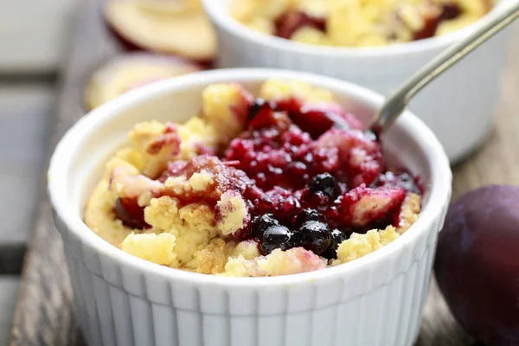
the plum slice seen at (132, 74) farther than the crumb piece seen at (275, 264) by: 14.5 cm
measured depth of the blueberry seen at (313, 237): 24.4 cm
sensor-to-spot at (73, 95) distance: 38.3 cm
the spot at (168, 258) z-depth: 24.3 cm
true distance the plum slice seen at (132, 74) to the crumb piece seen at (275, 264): 16.0 cm
